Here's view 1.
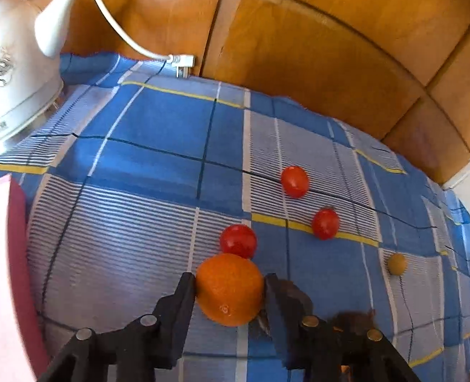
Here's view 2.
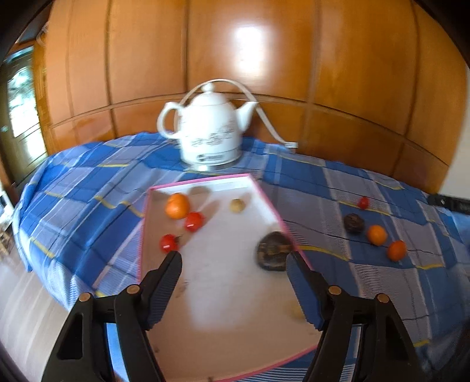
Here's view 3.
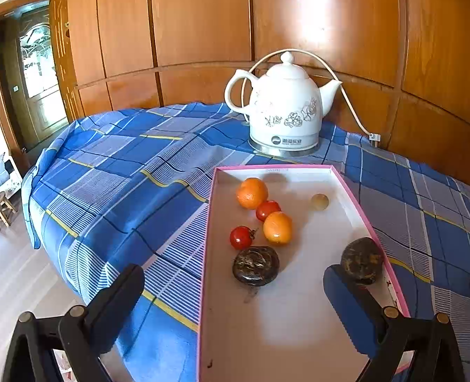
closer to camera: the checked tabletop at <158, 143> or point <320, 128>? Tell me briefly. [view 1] The checked tabletop at <158, 143>, by the look of it.
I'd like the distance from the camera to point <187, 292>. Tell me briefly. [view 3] Looks like 197mm.
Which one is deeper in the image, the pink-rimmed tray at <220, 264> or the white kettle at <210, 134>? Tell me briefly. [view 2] Probably the white kettle.
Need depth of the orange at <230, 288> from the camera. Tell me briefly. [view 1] 103mm, roughly.
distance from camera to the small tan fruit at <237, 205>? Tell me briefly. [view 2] 286mm or so.
